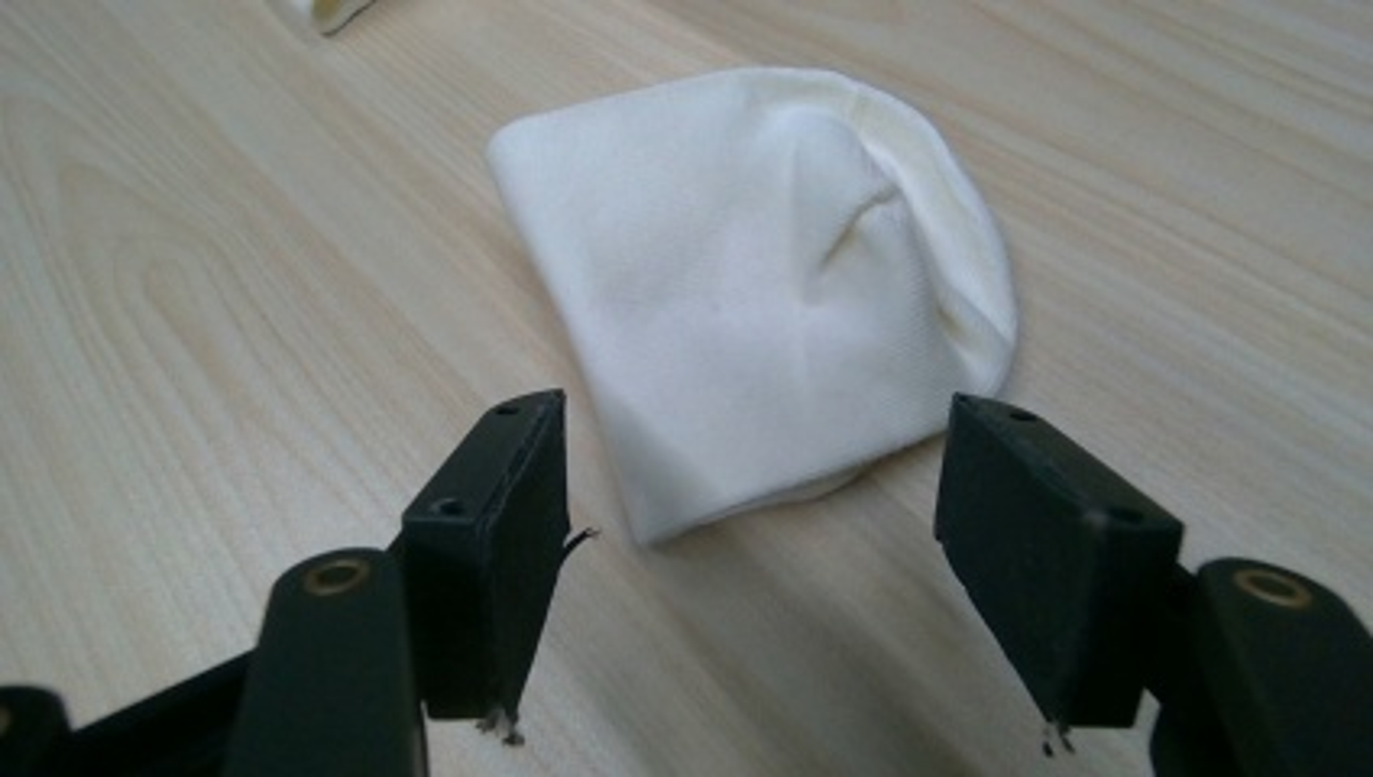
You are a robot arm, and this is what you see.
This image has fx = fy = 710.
the white cloth at (746, 205) measured width: 0.09 meters
the white cloth at (746, 205) depth estimate: 0.13 meters
